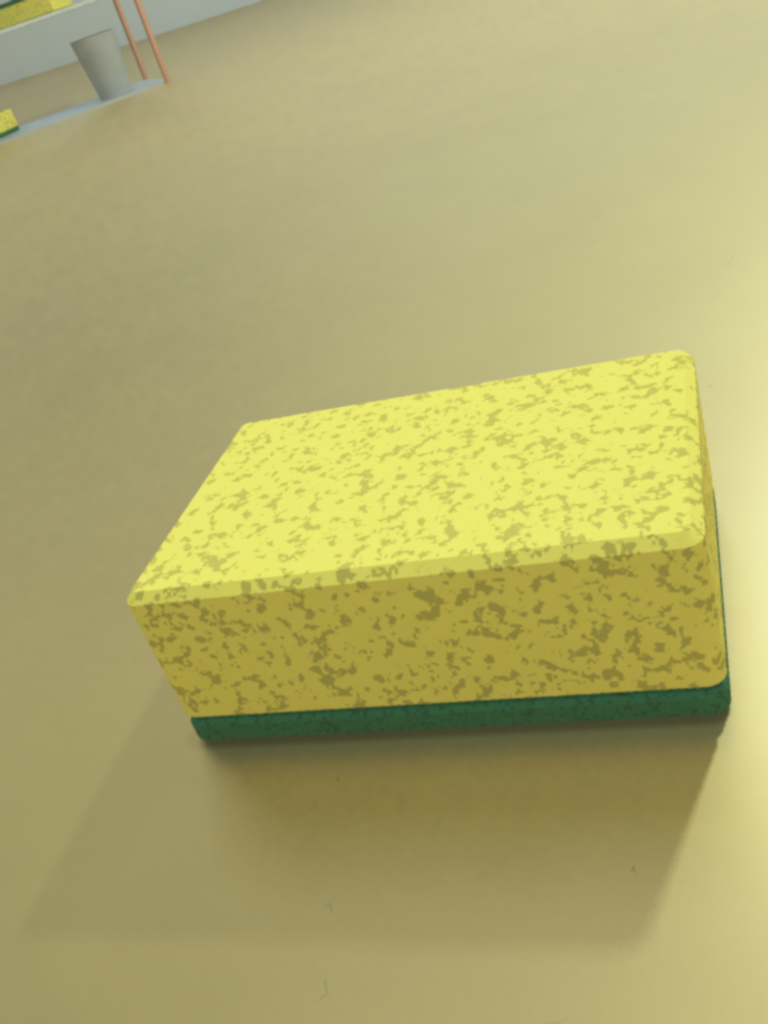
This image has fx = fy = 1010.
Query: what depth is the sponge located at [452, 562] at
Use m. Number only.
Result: 0.177
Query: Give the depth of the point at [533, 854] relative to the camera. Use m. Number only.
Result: 0.169
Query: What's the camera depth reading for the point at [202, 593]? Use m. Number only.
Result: 0.195
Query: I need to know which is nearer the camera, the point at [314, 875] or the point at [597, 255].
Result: point at [314, 875]
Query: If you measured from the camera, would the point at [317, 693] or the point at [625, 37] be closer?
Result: point at [317, 693]
